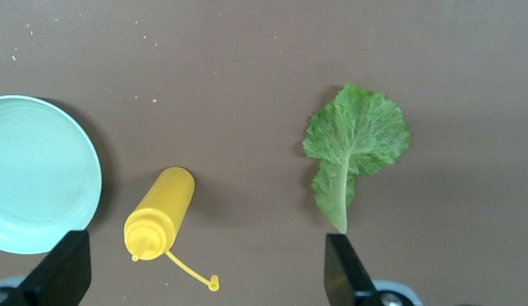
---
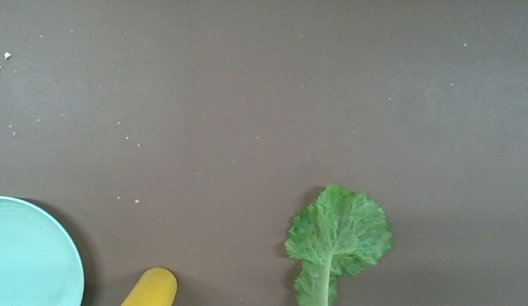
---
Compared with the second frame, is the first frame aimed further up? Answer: no
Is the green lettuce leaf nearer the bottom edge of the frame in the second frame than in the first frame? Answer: yes
